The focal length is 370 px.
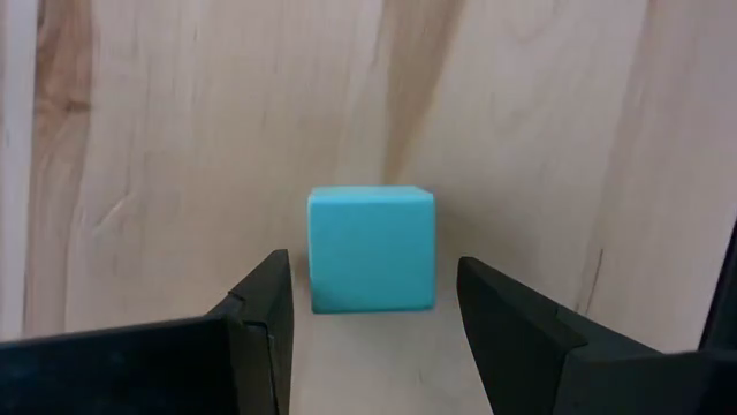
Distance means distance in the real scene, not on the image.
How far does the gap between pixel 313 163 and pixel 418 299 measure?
51mm

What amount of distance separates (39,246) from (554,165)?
160 millimetres

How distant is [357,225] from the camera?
0.090 m

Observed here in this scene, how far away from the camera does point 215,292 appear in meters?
0.116

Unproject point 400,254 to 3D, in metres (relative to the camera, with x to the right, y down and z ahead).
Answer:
(0.007, 0.011, 0.091)

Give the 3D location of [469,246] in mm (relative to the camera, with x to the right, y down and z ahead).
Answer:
(32, 11, 121)

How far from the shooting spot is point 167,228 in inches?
4.42

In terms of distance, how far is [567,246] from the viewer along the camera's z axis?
12.4cm

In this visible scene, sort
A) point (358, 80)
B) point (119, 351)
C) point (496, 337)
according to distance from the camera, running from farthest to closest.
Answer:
point (358, 80) > point (496, 337) > point (119, 351)

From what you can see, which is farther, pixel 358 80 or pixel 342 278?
pixel 358 80

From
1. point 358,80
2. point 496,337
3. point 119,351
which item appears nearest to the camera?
point 119,351

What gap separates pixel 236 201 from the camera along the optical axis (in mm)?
113

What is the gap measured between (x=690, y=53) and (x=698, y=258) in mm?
69

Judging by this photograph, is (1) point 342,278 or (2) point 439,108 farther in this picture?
(2) point 439,108

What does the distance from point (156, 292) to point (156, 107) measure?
56 mm

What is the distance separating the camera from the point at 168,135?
109 millimetres

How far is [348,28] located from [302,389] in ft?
0.376

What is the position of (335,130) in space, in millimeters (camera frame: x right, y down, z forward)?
(-11, -24, 113)

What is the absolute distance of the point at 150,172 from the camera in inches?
4.32

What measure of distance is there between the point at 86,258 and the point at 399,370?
104 millimetres

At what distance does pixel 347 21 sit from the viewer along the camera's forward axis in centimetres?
10.8

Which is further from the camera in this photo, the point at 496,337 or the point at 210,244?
the point at 210,244

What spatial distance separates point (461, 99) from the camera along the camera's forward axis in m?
0.114
